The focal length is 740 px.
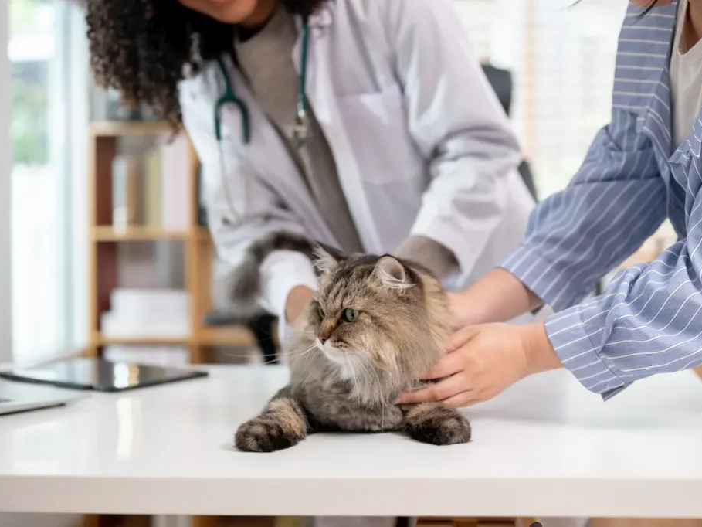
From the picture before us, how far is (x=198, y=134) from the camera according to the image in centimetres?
189

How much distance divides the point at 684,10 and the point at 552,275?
0.47 m

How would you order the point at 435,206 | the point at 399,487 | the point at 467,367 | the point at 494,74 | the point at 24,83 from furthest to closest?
the point at 24,83 > the point at 494,74 > the point at 435,206 > the point at 467,367 > the point at 399,487

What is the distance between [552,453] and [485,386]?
0.18m

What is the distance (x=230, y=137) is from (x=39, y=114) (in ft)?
7.63

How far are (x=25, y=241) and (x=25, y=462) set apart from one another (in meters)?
2.83

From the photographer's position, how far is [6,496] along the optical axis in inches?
31.9

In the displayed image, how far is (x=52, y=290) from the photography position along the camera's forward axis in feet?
12.6

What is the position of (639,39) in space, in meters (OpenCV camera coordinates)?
(0.47, -0.37, 1.21)

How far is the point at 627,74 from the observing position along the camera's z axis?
123 centimetres

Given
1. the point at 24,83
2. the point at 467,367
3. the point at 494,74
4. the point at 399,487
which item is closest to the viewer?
the point at 399,487

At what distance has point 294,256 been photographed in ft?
5.58

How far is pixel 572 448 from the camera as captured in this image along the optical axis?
3.00 ft

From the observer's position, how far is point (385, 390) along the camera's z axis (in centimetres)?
100

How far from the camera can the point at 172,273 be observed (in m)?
4.20

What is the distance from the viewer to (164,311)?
3.91m

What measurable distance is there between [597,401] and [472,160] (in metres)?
0.65

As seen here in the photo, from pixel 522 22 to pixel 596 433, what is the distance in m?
3.31

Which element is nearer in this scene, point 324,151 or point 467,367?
point 467,367

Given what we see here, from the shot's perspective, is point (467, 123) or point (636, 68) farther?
point (467, 123)

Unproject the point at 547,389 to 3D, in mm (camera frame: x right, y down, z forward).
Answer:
(349, 225, 1311)

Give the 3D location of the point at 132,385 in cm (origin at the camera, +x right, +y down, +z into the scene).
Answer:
(-39, 22, 133)
